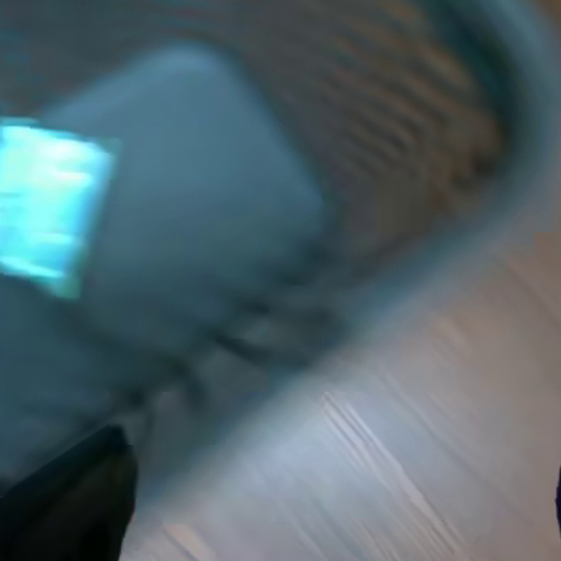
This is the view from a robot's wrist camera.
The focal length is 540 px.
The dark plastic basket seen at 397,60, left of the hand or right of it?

Right.

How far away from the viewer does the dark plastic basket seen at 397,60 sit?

0.299m.

